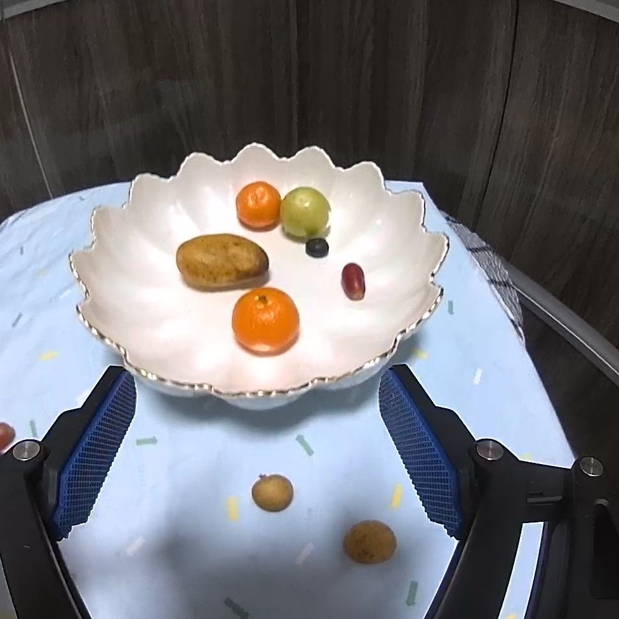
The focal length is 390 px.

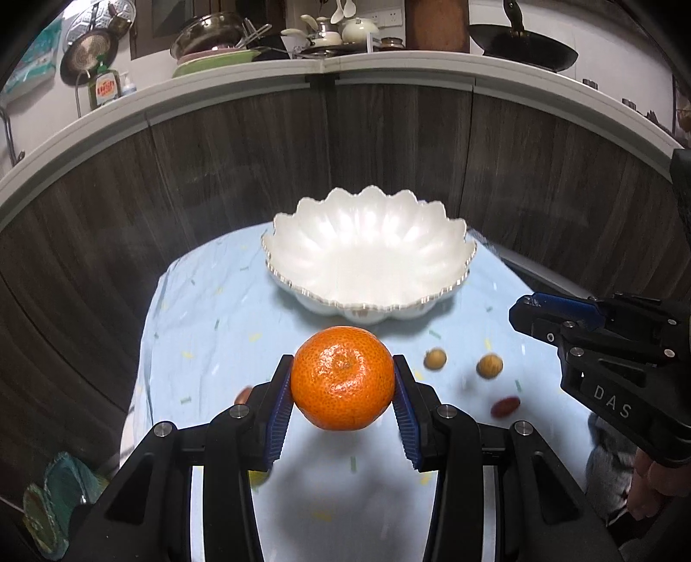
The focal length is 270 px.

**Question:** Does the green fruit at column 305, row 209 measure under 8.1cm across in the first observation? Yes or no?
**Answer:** yes

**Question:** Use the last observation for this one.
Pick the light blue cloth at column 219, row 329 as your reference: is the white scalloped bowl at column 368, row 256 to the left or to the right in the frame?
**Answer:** right

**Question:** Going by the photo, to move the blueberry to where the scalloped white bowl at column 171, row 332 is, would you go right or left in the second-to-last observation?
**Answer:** left

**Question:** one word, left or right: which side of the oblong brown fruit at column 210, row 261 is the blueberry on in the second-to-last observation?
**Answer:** right

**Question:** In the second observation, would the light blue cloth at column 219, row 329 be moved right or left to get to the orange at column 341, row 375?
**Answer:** right

